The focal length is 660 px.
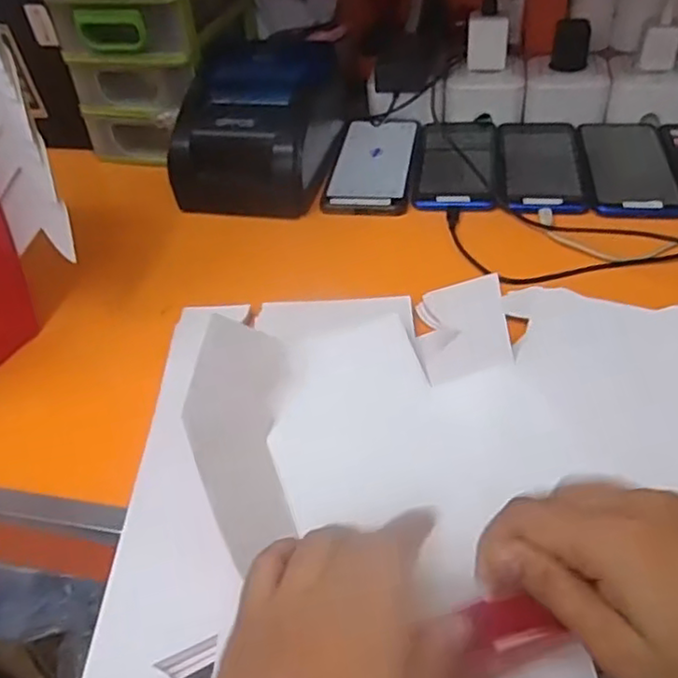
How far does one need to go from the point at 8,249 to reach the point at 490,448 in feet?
1.167

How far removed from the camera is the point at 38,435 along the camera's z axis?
0.455 meters

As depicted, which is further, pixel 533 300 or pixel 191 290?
pixel 191 290

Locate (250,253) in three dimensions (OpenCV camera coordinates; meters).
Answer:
(-0.075, -0.073, 0.567)

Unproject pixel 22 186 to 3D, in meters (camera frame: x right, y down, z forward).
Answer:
(-0.206, -0.100, 0.433)

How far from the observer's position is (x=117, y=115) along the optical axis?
0.681 meters

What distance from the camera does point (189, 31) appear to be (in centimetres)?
61.5

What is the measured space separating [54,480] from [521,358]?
0.322 metres

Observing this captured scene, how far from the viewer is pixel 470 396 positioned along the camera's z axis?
43.3cm

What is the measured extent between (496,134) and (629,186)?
0.145 metres

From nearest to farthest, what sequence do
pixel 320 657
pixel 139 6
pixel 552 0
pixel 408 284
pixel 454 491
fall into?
pixel 320 657, pixel 454 491, pixel 408 284, pixel 139 6, pixel 552 0

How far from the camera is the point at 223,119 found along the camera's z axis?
591 millimetres

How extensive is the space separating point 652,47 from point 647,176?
0.145 meters

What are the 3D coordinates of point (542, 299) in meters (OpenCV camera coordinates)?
(0.147, -0.029, 0.479)

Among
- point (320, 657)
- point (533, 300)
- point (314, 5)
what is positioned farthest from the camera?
point (314, 5)

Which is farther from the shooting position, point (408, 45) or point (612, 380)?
point (408, 45)

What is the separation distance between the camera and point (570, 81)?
2.206 feet

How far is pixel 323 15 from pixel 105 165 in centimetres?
31.0

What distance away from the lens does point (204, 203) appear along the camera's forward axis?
0.611 metres

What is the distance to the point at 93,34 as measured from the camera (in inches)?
24.39

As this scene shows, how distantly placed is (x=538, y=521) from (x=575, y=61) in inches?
23.22

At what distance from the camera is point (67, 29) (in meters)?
0.627

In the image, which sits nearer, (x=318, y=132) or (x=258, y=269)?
(x=258, y=269)
